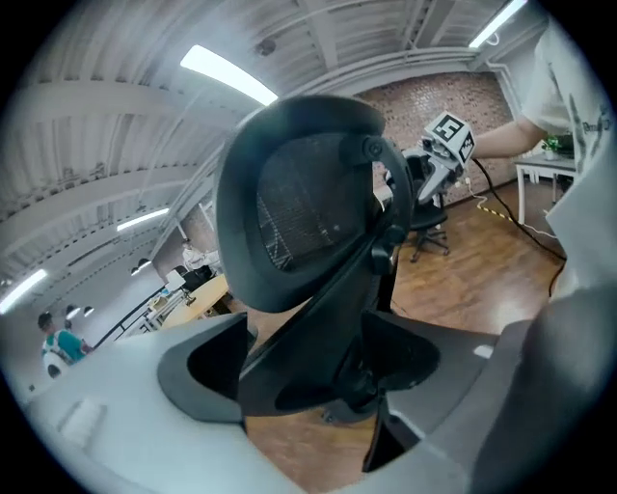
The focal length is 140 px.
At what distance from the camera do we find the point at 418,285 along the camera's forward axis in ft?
3.887

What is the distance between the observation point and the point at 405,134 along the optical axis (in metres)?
1.820

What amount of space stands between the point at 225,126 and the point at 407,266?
10.621 feet

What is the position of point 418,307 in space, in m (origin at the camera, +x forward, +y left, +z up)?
(0.999, -0.933, -0.535)

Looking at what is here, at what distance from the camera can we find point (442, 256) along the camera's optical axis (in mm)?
1295

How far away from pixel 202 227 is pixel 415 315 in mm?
4886

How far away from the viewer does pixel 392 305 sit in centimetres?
114.4

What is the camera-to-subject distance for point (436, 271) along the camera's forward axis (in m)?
1.189

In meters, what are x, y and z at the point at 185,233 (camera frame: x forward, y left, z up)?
(3.909, 4.022, 0.338)

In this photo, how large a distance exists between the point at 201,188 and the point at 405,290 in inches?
180.41

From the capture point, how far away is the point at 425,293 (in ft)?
3.506

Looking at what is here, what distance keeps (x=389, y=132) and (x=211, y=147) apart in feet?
11.256

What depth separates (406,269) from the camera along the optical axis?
144.2 centimetres

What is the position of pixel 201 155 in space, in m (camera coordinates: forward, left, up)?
(2.458, 2.331, 1.938)

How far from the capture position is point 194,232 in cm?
380.0

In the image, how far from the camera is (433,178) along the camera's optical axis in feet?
0.674

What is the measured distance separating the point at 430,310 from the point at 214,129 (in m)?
3.873
